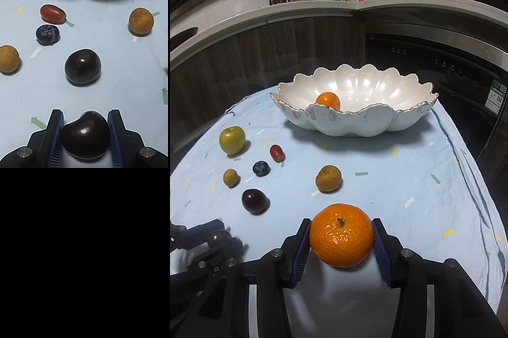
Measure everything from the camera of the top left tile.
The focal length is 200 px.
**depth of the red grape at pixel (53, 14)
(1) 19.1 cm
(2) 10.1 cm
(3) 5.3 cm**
(1)

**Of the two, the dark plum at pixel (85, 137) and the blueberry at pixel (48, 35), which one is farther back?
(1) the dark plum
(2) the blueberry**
(2)

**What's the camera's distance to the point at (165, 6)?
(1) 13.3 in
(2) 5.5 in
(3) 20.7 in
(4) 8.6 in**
(4)

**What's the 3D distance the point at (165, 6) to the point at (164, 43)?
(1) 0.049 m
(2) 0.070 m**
(2)

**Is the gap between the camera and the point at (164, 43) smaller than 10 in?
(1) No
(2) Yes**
(2)

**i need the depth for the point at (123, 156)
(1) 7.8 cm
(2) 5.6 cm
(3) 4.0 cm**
(1)

